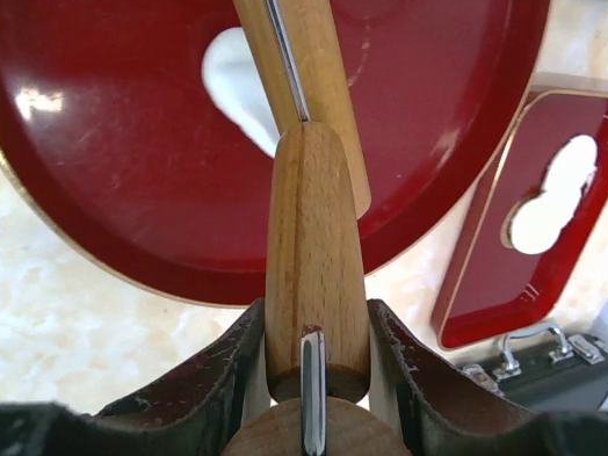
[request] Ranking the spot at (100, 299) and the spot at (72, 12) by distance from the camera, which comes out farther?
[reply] The spot at (100, 299).
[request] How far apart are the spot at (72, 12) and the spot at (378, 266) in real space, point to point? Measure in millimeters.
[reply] 222 mm.
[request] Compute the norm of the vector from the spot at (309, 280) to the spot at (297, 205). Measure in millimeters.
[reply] 26 mm.
